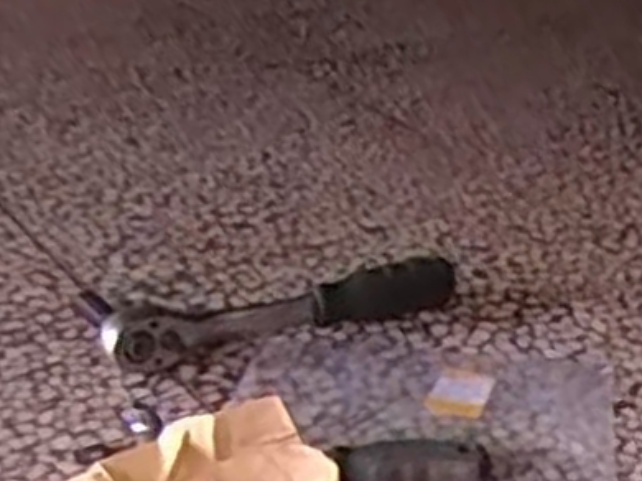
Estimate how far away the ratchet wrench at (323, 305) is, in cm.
85.4
